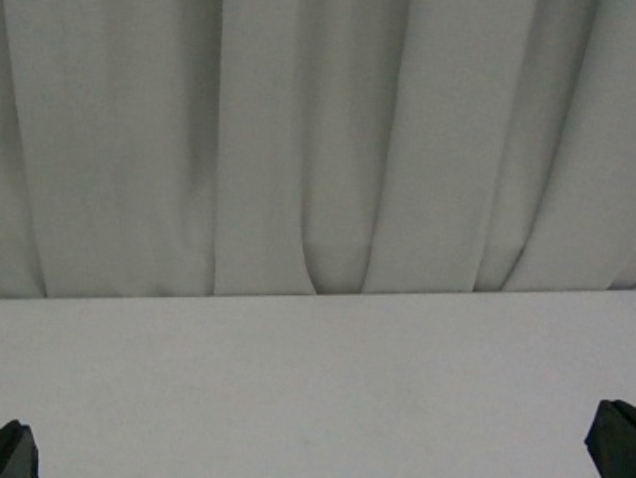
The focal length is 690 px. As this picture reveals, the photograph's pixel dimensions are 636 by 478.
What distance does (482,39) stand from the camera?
47.0 cm

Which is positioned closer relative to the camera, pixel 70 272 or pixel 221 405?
pixel 221 405

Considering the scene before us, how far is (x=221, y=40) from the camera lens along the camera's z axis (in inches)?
17.77

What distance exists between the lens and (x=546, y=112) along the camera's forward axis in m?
0.526

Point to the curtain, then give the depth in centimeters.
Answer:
[228,54], 45.7 centimeters

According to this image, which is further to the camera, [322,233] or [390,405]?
[322,233]

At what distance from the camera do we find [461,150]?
511 millimetres

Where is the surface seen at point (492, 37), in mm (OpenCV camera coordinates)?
(111, -130, 470)

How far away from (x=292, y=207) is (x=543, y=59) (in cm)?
20.1

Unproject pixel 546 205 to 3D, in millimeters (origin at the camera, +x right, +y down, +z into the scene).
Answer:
(172, -25, 555)

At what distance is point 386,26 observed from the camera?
18.98 inches

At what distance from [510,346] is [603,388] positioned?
71mm

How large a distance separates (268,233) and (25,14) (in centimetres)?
23.3

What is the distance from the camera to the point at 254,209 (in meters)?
0.526

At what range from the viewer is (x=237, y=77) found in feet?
1.528

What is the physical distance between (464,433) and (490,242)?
174 mm

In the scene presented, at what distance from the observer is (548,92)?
518 mm

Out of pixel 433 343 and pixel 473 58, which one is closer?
pixel 473 58
